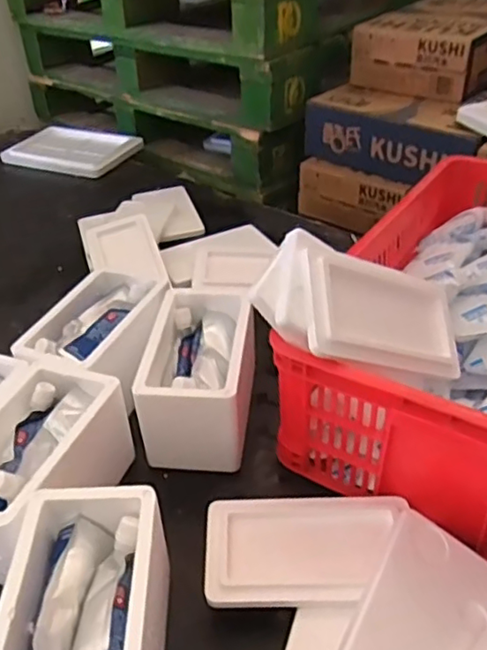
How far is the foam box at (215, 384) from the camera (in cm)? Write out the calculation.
Edges: (203, 290), (183, 470)
True size ≈ 24.4 cm
Apparent size = √((203 − 183)² + (470 − 290)²) = 181 px
Focal length ≈ 610 px
Depth = focal length × true size ÷ apparent size = 610 × 24.4 ÷ 181 = 82.2 cm
